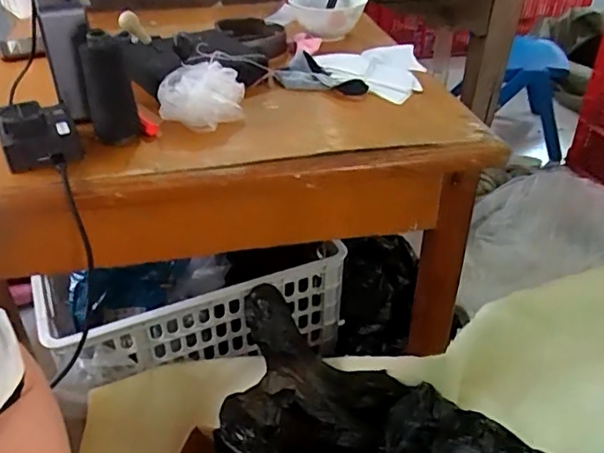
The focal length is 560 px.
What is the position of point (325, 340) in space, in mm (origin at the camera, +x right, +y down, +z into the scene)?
(43, 211, 1033)

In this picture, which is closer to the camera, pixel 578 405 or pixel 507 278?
pixel 578 405

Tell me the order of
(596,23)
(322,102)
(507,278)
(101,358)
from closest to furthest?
(322,102) → (101,358) → (507,278) → (596,23)

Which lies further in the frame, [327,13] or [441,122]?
[327,13]

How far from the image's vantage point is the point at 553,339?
1045 millimetres

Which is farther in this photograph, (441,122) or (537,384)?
(537,384)

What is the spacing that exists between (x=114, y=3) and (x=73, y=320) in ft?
2.36

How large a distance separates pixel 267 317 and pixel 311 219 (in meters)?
0.28

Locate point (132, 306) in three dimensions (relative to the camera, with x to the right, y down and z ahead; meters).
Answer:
(-0.266, 0.125, 0.880)

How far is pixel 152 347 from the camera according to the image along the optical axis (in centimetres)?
87.4

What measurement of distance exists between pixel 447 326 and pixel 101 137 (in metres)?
0.52

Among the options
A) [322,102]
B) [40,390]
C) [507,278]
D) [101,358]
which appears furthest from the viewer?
[507,278]

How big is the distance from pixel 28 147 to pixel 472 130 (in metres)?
0.47

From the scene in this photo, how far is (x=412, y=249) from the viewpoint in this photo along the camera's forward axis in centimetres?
113.3

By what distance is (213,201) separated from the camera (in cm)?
58.4

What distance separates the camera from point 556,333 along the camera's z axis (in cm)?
105.4

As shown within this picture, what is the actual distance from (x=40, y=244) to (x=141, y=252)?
108 millimetres

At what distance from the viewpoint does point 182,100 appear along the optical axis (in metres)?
0.62

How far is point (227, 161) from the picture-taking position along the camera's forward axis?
0.59 metres

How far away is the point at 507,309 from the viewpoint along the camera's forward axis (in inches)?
41.18

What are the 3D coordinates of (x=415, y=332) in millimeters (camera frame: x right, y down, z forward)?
(166, 156, 826)

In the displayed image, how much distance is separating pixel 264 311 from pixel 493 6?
77.3 centimetres

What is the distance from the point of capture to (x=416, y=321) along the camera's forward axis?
0.82 meters
